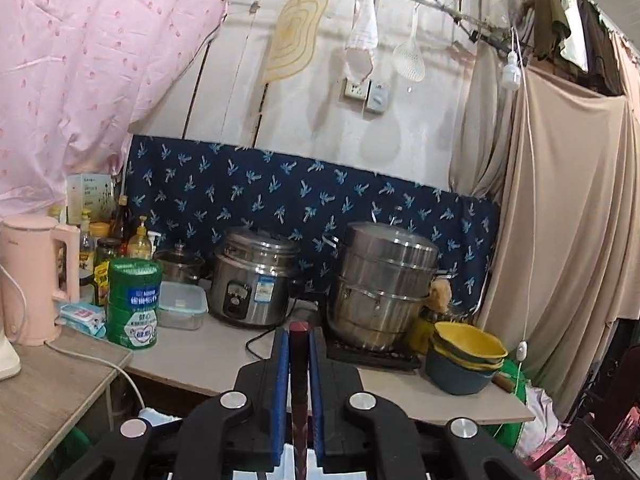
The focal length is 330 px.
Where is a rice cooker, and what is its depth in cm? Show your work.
Position in the image: (252, 278)
Endpoints: (241, 326), (261, 235)
Size in pixels = sqrt((261 - 241)**2 + (326 - 235)**2) = 93 px
Actual size ~ 26.3 cm
Depth = focal length * actual size / size in pixels = 330 * 26.3 / 93 = 93.3 cm
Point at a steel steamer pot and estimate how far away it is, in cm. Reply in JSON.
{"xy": [380, 283], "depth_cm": 80.4}
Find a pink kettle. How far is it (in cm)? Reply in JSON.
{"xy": [34, 278], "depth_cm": 46.6}
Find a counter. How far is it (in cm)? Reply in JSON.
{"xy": [202, 358], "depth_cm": 71.2}
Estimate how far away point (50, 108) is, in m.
0.602
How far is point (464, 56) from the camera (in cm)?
114.6
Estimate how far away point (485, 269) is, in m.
1.092
